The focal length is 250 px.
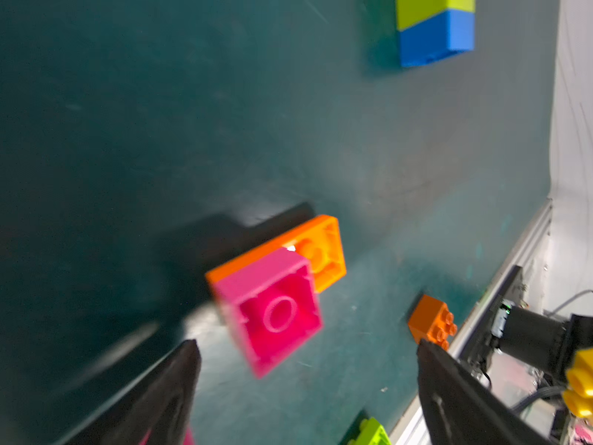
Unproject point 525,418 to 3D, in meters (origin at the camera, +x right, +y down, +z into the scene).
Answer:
(0.293, 0.234, 0.305)

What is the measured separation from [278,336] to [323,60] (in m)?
0.12

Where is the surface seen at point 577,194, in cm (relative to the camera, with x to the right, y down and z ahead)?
(51.2, -4.7, 42.0)

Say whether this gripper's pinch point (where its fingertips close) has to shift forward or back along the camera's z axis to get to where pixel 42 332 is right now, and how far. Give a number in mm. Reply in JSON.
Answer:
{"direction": "back", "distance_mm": 18}

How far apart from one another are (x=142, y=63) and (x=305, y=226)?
8.1 centimetres

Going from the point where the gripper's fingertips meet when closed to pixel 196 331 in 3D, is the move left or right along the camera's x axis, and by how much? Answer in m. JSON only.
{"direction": "left", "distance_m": 0.046}

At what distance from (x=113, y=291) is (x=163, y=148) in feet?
0.15

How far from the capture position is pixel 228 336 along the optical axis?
113mm

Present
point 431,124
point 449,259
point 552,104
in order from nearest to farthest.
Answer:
point 431,124 → point 449,259 → point 552,104

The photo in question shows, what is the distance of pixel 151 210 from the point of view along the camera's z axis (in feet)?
0.29

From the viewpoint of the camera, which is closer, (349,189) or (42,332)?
(42,332)

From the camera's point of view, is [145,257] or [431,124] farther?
[431,124]

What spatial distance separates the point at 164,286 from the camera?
0.10m

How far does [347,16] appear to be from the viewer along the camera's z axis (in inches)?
4.72

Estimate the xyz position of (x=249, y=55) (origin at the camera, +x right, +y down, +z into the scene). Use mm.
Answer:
(-18, -62, 97)

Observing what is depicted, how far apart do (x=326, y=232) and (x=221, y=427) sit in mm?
97

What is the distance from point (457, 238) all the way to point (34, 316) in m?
0.28

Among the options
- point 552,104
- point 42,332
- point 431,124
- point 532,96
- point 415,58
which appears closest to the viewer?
point 42,332

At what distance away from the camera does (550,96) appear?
349mm

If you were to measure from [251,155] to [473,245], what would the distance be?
0.875 ft

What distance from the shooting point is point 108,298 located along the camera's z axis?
0.09 m

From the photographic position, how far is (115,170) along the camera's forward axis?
0.08 metres

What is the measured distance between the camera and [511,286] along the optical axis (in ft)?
1.10

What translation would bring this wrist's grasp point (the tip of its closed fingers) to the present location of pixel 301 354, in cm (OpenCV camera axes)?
(-0.2, 2.1, 4.4)

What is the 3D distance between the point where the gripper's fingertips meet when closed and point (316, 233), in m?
0.05

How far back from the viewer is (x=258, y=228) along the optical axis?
0.369 feet

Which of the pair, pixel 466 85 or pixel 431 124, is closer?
pixel 431 124
